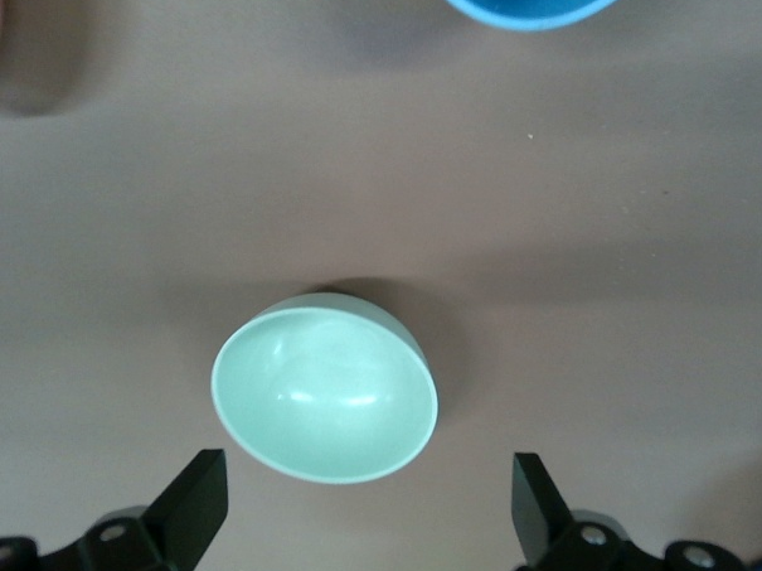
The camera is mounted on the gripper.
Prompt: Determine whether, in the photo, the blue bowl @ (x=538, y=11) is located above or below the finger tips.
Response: above

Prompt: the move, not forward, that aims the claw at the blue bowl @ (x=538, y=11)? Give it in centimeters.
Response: right 5.5 / up 15.0

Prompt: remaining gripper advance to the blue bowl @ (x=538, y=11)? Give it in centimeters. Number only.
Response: 1.5

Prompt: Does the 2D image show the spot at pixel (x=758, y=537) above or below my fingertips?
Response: below

